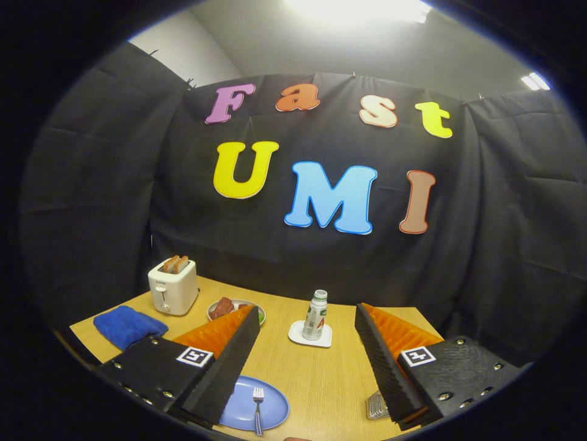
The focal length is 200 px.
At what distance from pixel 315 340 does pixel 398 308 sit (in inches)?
19.07

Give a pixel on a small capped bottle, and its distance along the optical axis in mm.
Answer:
[315,315], 507 mm

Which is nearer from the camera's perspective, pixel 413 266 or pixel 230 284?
pixel 413 266

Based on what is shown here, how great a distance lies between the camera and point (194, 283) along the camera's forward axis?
2.230ft

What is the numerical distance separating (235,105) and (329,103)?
1.566ft

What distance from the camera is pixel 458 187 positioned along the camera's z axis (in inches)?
25.14

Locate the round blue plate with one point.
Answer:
[276, 409]

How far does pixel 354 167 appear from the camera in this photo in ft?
2.46

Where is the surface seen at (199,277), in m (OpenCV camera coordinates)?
(-0.492, 0.327, 0.922)

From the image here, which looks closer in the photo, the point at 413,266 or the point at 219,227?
the point at 413,266

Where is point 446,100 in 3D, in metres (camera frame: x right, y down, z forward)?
(0.762, -0.739, 0.618)

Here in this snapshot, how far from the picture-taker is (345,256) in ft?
2.55

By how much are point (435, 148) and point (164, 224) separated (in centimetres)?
143.7

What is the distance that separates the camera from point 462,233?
2.052 ft

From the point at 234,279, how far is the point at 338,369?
661mm

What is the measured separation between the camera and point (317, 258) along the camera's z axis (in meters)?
0.80

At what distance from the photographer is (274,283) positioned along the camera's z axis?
0.85 metres

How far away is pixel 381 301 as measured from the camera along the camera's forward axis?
0.76 metres
